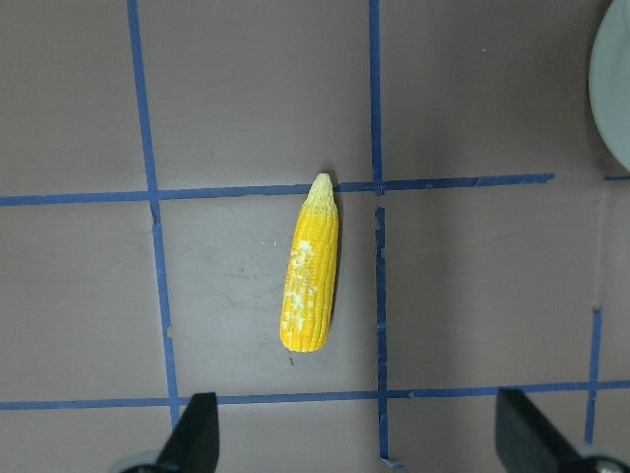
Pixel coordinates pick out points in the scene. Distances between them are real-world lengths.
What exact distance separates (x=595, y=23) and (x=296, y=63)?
0.976 ft

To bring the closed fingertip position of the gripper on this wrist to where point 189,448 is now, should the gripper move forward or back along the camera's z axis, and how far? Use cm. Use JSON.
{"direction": "back", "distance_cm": 4.4}

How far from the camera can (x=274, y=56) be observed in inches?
17.94

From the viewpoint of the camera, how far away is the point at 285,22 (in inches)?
17.69

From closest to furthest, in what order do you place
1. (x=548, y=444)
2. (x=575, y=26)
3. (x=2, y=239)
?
1. (x=548, y=444)
2. (x=575, y=26)
3. (x=2, y=239)

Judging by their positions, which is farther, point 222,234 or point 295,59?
point 222,234

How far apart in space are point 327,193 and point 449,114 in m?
0.149

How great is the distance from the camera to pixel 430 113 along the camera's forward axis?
0.465 meters

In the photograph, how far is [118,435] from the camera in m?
0.535

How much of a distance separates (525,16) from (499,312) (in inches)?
12.04

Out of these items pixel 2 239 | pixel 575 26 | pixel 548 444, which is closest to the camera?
pixel 548 444

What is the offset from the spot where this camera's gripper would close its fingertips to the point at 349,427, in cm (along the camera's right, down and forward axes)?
(2.5, 16.2, 37.1)

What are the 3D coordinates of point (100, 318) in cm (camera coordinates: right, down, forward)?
(-24.1, 9.0, 50.8)

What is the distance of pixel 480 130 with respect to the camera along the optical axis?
46.8 cm

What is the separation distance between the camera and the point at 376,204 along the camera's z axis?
48.3cm

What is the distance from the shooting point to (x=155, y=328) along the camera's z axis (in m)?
0.510

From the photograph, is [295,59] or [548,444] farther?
[295,59]

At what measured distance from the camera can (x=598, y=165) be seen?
47.4 centimetres

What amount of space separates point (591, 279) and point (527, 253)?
0.078 m

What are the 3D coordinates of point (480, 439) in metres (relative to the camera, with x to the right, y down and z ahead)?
(0.191, 0.235, 0.533)

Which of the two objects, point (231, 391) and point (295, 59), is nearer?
point (295, 59)

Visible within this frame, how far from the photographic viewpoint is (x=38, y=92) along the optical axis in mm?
463

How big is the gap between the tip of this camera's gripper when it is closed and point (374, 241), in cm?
33.8

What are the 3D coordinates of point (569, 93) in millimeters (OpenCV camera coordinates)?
(255, -147, 461)

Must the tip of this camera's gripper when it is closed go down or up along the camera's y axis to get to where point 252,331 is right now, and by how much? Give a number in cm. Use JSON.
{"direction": "down", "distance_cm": 4.7}

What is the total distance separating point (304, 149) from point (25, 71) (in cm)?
29.3

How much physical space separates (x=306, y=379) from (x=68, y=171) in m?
0.342
